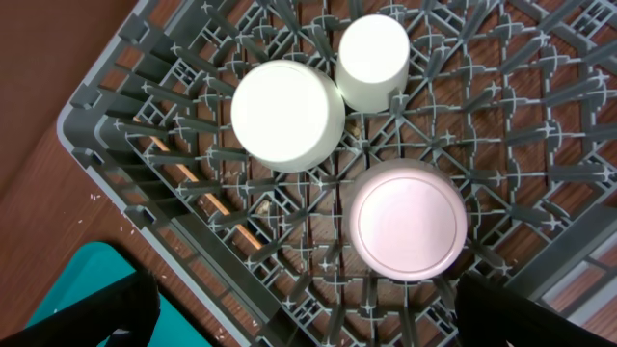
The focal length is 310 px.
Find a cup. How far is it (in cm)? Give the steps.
Location: (374, 59)
Edges: (337, 60), (408, 67)
Apparent size = √((408 − 337)² + (67 − 60)²) = 71 px
Actual size ≈ 5.9 cm
Distance = focal length × actual size / apparent size = 310 × 5.9 / 71 = 25.8 cm
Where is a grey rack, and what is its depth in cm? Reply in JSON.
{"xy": [106, 145], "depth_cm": 39.0}
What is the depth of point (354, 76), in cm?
26.1
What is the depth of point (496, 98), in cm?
33.5
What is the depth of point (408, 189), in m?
0.270
